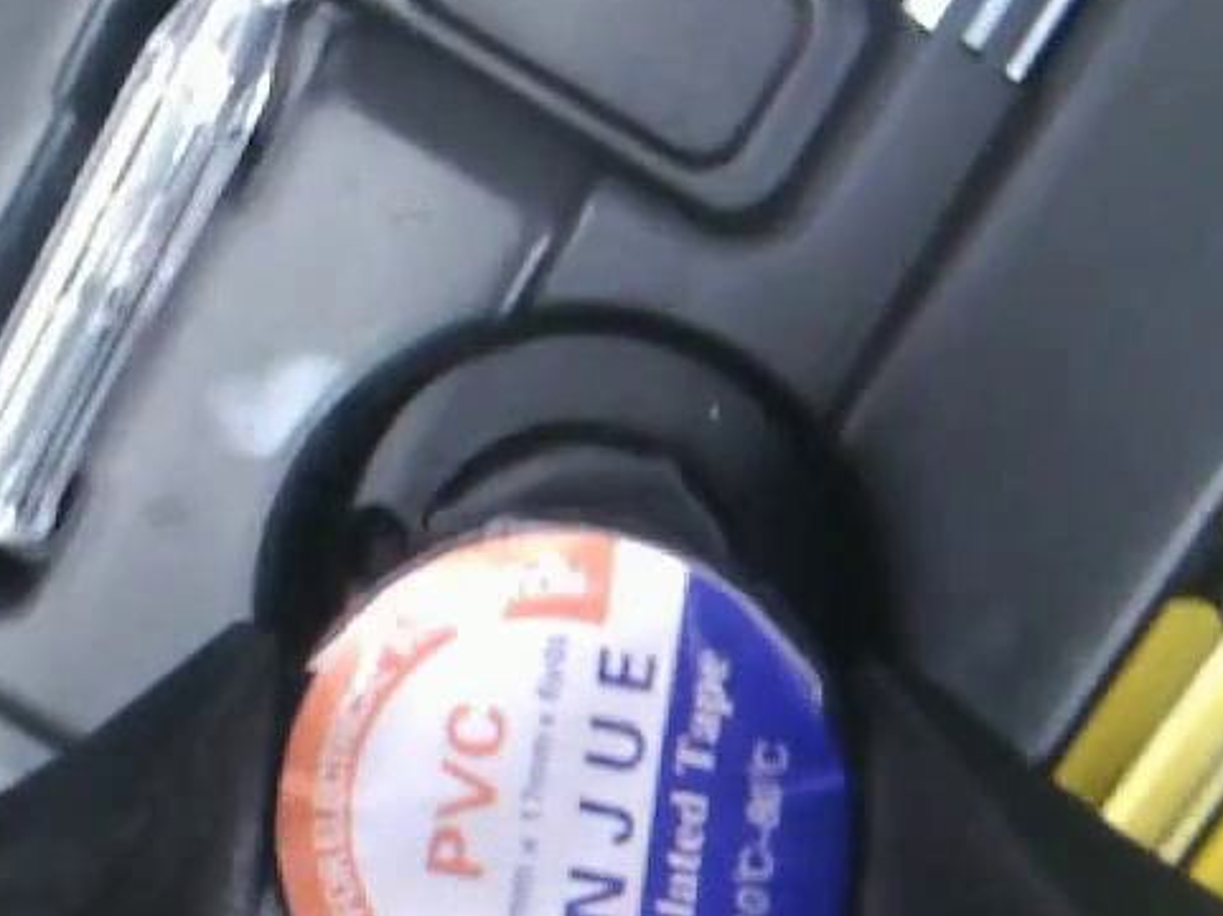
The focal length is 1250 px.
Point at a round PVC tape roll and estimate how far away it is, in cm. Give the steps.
Pixel: (565, 790)
Opposite edges: (278, 805), (847, 805)
Span in pixels = 847 - 278 = 569 px
True span ≈ 4.8 cm
Depth = focal length · true span / span in pixels = 1250 · 4.8 / 569 = 10.5 cm
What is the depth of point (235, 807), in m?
0.10
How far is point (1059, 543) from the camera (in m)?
0.13
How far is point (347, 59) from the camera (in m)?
0.13
